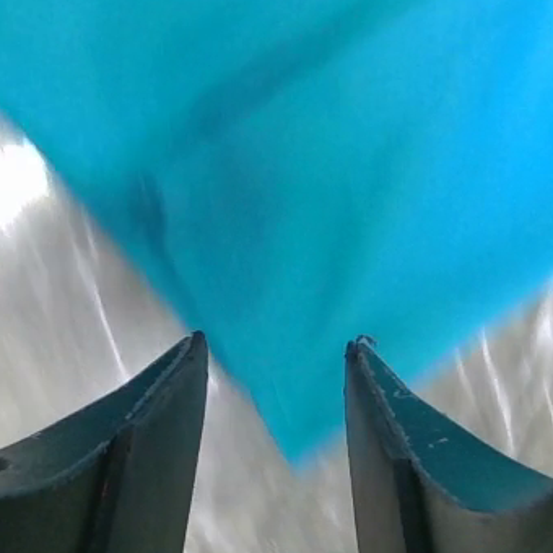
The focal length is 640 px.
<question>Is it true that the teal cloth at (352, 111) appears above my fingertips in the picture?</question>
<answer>Yes.</answer>
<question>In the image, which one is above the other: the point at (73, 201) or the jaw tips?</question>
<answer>The point at (73, 201) appears above the jaw tips in the image.</answer>
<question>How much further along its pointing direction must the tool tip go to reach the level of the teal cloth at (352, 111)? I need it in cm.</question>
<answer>It's 9.6 centimetres.</answer>
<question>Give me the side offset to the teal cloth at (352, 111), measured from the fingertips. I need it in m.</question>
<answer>That's 0.022 metres to the right.</answer>
